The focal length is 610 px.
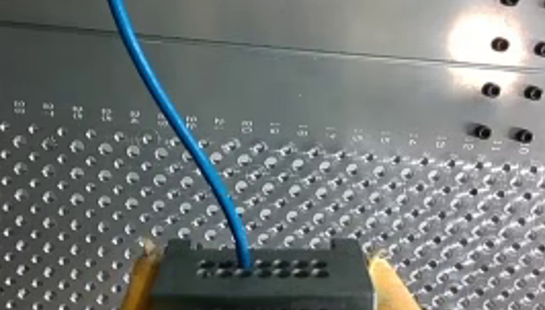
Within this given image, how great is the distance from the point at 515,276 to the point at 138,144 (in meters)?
0.303

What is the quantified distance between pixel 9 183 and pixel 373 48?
0.278 metres

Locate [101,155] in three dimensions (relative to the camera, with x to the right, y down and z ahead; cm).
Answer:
(-12.3, 0.0, 44.1)

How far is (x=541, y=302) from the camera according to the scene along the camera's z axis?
0.484m

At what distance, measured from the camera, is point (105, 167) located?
1.454 feet

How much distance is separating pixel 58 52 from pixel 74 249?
0.479 ft

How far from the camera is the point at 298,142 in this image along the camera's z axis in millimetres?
445

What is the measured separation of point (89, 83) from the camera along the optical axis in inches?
16.86

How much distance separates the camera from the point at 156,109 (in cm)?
43.4

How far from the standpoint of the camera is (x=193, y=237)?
18.09 inches

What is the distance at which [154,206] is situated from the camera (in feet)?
1.486

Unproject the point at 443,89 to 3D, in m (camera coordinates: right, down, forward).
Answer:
(0.119, -0.045, 0.439)

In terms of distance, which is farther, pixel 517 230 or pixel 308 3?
pixel 517 230

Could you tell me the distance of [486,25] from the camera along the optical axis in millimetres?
429

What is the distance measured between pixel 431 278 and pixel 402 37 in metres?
0.183

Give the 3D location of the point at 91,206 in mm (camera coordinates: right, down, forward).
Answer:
(-134, 38, 450)

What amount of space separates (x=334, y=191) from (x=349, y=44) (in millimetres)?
106

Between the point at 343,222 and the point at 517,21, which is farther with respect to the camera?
the point at 343,222

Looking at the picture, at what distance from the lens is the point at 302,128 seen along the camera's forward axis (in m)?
0.442

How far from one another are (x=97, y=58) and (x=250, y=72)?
0.106 metres
